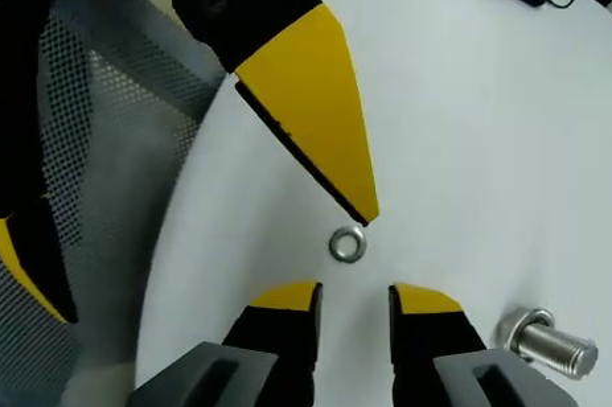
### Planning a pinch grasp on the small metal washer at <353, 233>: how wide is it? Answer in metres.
0.020 m.

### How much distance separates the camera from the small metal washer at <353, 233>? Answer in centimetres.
14.6 cm.

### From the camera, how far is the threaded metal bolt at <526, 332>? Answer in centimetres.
10.8 cm.

